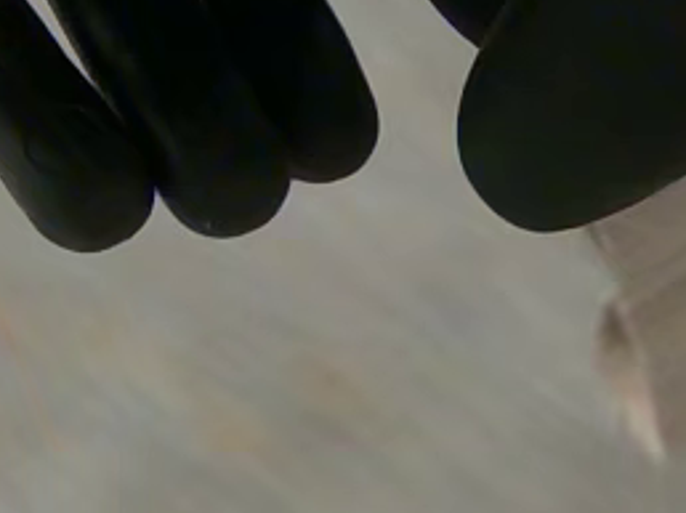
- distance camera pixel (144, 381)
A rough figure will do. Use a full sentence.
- Pixel (144, 381) has a depth from the camera of 56 centimetres.
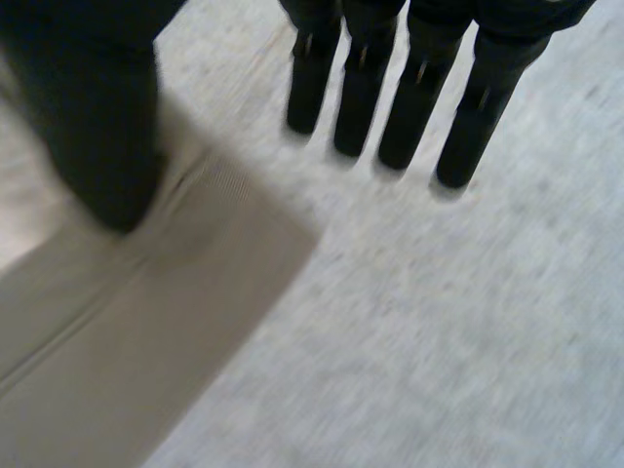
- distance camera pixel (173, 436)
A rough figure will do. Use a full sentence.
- Pixel (173, 436) has a depth from the camera of 47 centimetres.
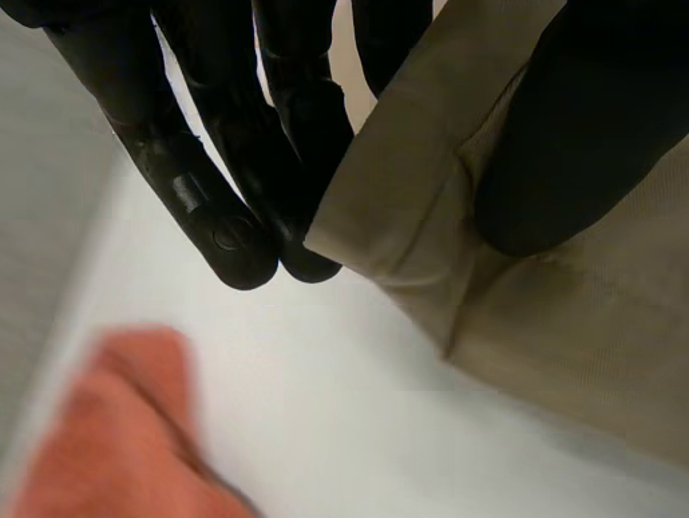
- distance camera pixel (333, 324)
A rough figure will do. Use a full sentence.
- Pixel (333, 324) has a depth from the camera of 29 centimetres.
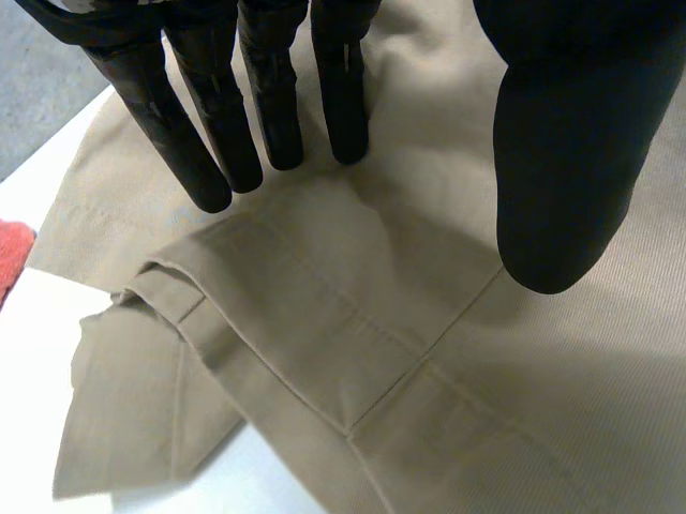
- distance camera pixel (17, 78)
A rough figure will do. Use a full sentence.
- Pixel (17, 78) has a depth from the camera of 54 centimetres.
